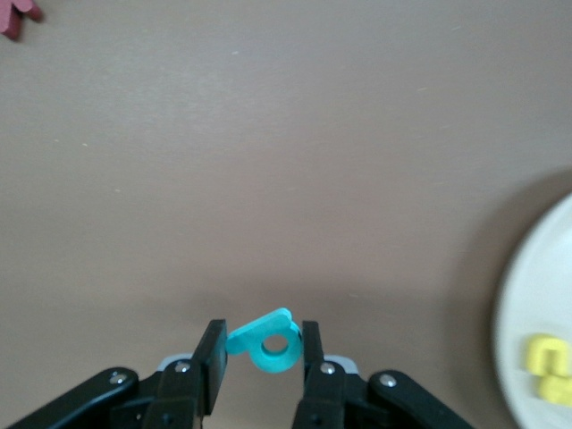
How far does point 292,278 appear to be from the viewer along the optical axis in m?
0.211

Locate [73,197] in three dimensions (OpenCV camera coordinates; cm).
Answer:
(-12.6, -1.1, 20.1)

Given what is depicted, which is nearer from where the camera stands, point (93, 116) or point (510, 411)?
point (93, 116)

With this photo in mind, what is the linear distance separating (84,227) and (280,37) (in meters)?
0.161

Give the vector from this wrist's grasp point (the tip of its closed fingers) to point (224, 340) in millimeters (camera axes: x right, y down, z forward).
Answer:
(-17, -5, -13)

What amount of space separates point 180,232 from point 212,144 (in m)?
0.056

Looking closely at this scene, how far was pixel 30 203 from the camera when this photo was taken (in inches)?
7.89

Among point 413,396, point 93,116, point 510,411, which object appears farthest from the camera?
point 510,411

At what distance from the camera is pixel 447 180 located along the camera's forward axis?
0.695 feet

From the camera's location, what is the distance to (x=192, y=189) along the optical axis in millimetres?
205

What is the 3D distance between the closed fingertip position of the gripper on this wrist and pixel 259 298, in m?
0.048

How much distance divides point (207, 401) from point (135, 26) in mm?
200

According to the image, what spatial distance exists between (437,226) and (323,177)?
7.7cm

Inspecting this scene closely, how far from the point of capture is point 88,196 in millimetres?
202

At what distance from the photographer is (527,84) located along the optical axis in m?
0.211

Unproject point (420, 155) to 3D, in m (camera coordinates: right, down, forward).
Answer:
(0.081, -0.037, 0.210)

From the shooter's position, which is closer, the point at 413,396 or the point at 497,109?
the point at 413,396

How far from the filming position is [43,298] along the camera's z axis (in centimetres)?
20.4

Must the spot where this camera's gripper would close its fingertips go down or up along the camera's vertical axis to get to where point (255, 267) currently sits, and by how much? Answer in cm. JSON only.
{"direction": "up", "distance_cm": 2.8}

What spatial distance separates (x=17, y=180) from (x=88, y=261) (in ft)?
0.201

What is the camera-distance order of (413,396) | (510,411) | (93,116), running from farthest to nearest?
1. (510,411)
2. (93,116)
3. (413,396)

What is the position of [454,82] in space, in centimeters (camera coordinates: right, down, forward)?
(10.1, -8.1, 20.9)

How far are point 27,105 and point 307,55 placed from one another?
164 millimetres

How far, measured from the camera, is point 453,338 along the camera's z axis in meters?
0.217

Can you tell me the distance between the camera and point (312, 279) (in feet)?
0.694

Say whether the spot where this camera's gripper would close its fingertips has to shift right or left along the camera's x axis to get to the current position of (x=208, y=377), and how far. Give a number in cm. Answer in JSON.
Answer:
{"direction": "left", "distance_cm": 1.8}
